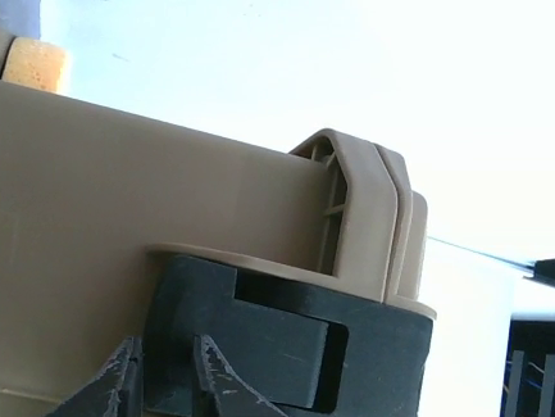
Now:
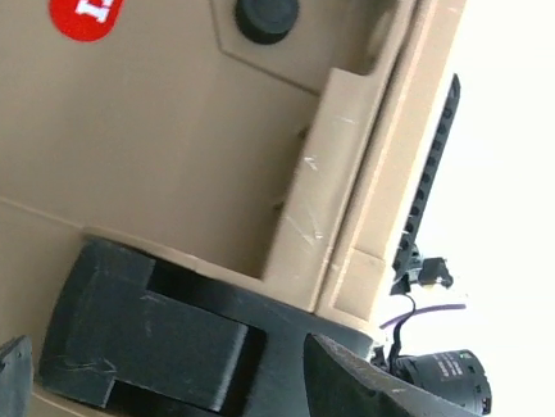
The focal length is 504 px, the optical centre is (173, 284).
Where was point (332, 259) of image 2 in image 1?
moved
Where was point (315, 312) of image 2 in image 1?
moved
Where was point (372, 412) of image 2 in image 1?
on the gripper
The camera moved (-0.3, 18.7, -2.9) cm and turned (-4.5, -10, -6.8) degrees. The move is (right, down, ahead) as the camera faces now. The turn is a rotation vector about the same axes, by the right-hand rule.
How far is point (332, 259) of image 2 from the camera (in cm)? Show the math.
In image 1: it moved, so can't triangulate
Depth ≈ 17.3 cm
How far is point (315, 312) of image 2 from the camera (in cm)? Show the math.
In image 1: it moved, so can't triangulate
Depth ≈ 17.1 cm
